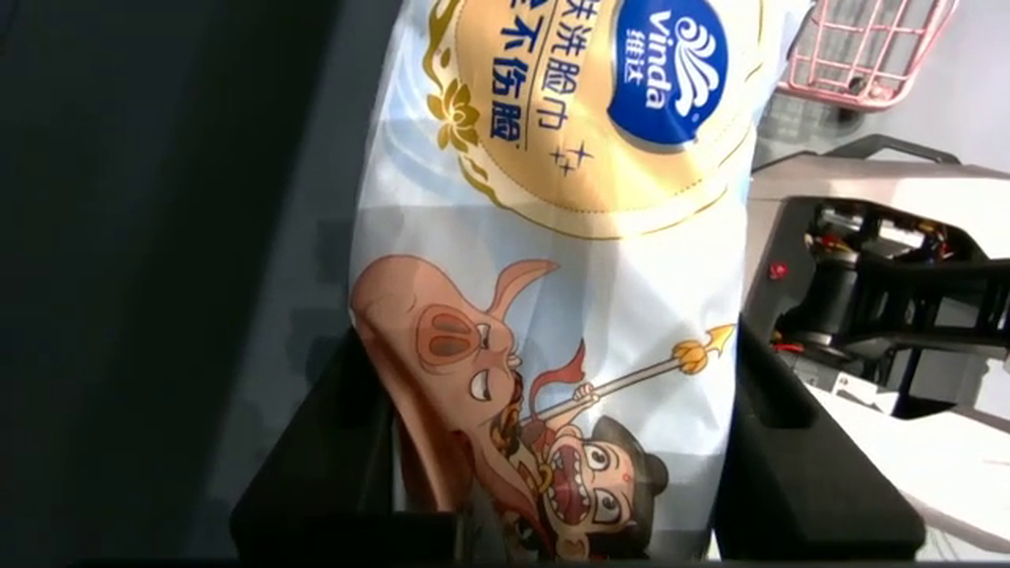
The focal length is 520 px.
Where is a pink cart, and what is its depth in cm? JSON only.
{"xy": [884, 46], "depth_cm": 102.8}
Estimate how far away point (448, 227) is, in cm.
9.1
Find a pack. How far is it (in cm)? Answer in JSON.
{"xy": [551, 316], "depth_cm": 8.7}
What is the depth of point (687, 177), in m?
0.084
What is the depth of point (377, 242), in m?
0.095
